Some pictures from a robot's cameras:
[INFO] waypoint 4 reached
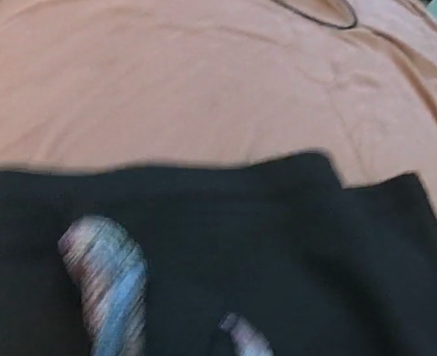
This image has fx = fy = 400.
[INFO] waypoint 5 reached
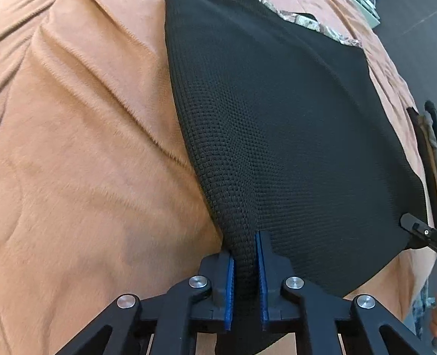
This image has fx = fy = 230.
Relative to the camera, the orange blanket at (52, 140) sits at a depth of 107 millimeters.
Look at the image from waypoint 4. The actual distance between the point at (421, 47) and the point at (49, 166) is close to 530 millimeters.
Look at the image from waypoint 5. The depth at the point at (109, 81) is 132 millimeters.
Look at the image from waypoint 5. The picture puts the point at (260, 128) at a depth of 150 millimeters.
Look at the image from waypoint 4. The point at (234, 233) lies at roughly 201 millimeters from the camera.
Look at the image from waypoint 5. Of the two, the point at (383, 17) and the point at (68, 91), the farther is the point at (383, 17).
